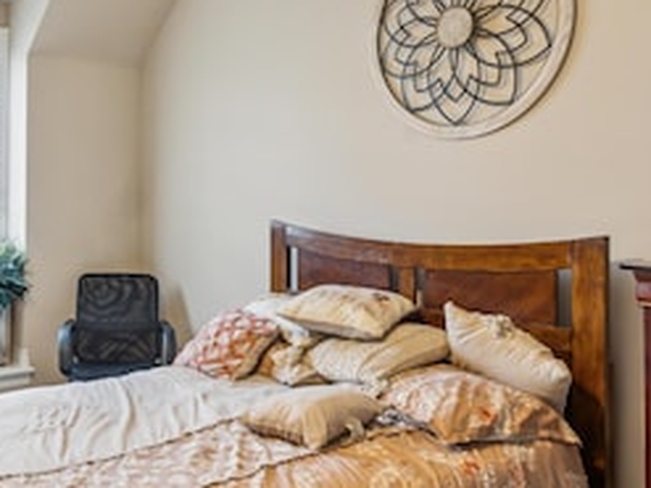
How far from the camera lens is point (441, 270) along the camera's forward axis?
319 cm

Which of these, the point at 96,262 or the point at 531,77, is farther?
the point at 96,262

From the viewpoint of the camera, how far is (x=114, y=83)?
4445 mm

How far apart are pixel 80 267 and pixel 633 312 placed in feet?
9.04

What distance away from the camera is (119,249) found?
4.51m

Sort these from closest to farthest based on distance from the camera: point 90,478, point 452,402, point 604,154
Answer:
point 90,478
point 452,402
point 604,154

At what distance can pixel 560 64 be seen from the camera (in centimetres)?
298

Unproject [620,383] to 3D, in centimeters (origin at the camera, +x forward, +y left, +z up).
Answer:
(291, -91, -45)

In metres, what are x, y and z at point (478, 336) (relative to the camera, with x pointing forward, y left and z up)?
(2.83, -0.47, -0.30)

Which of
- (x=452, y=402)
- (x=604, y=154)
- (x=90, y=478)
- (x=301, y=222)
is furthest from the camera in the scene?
(x=301, y=222)

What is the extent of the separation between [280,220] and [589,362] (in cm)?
153

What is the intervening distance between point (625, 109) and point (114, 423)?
6.34ft

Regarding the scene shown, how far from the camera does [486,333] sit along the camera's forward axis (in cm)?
283

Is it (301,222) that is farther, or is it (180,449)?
(301,222)

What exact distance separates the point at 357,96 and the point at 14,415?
201 centimetres

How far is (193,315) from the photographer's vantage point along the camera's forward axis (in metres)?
4.27

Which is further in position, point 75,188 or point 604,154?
point 75,188

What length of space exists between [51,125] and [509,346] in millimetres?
2693

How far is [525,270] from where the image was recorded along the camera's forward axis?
298 cm

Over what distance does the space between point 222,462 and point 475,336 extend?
110cm

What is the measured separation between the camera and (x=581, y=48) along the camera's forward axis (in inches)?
116

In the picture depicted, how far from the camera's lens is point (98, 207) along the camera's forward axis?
4397 millimetres

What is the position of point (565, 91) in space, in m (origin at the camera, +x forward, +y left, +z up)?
(2.98, -0.78, 0.53)
